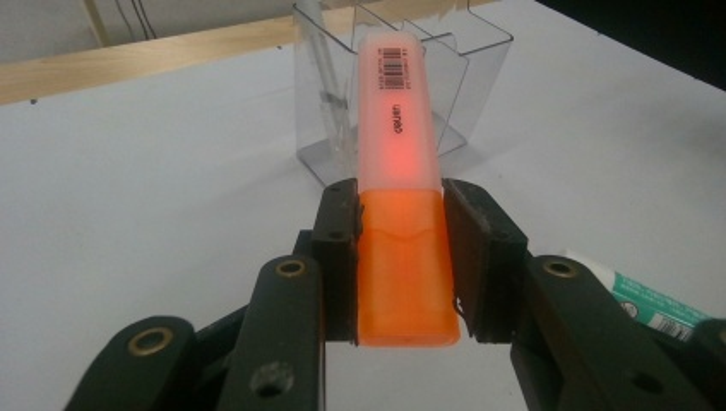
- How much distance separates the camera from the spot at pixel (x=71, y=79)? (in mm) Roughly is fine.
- 323 millimeters
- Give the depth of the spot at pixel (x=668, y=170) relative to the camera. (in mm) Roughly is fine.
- 304 millimeters
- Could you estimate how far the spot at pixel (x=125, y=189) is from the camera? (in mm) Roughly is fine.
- 227 millimeters
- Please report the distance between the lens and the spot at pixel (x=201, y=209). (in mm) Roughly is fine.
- 223 millimeters
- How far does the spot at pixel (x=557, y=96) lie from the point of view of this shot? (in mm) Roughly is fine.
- 366 millimeters
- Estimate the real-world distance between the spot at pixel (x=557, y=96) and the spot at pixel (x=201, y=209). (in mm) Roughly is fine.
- 341 millimeters
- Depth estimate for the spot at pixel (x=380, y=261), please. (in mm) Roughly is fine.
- 91 millimeters
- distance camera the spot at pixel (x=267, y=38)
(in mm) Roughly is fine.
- 414 millimeters
